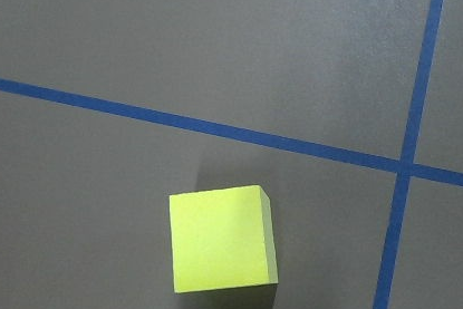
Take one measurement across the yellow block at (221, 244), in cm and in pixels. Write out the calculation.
Real size ≈ 6.1 cm
Opposite edges: (216, 190), (226, 286)
Size in pixels = √((226 − 216)² + (286 − 190)²) = 97 px
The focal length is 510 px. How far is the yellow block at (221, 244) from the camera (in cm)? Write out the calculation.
Depth = focal length × real size / size in pixels = 510 × 6.1 / 97 = 32.1 cm
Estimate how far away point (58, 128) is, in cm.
41.8
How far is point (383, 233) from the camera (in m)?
0.377
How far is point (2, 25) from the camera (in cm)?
44.6
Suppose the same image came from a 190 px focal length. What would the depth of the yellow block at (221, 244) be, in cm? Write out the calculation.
Depth = focal length × real size / size in pixels = 190 × 6.1 / 97 = 11.9 cm
